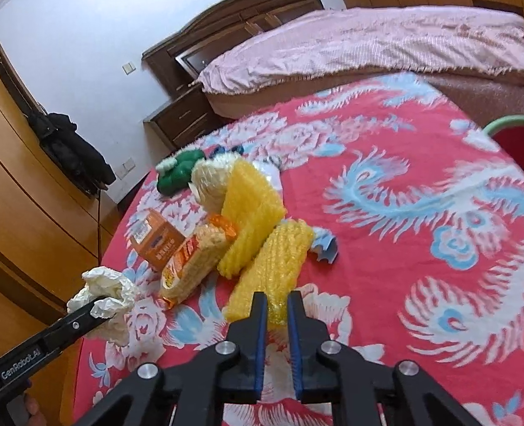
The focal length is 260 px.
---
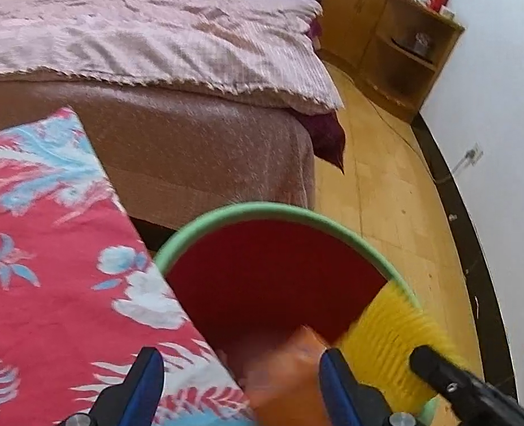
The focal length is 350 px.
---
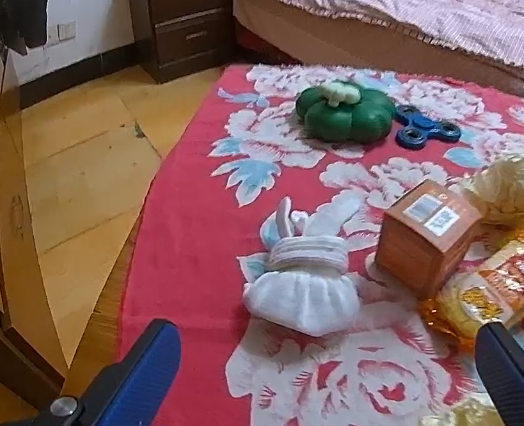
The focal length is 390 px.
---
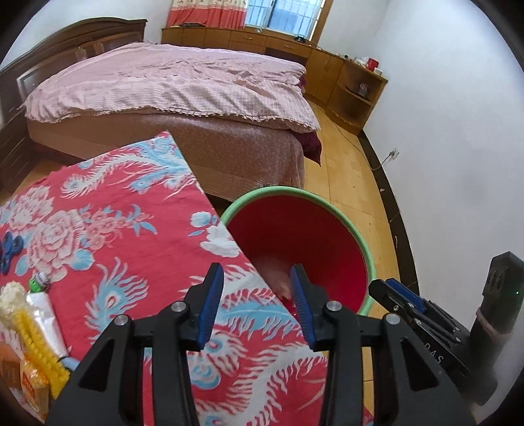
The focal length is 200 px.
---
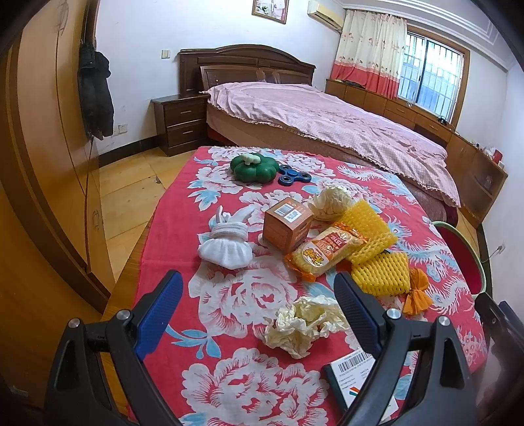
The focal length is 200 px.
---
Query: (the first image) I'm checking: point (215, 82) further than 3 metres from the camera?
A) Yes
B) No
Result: B
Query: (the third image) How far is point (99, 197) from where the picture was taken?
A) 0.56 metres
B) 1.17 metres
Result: B
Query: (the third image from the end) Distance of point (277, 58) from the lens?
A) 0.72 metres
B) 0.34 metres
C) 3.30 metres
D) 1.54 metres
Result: D
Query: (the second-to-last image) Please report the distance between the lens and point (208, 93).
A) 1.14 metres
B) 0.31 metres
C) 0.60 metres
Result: C
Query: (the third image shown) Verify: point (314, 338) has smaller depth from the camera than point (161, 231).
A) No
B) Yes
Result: B
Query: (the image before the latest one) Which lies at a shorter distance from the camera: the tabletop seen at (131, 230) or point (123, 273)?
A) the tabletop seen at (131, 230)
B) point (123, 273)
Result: B
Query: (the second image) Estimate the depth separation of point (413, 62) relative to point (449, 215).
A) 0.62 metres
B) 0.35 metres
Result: A
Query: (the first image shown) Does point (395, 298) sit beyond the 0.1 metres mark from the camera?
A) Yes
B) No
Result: A
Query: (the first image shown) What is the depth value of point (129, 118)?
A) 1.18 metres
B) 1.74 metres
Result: B
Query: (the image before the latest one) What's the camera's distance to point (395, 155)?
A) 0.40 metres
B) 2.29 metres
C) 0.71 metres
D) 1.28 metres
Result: D
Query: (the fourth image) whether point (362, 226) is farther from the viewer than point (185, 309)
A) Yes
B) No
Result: A
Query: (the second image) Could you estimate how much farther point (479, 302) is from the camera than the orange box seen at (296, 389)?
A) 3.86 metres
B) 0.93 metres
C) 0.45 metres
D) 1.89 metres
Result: B
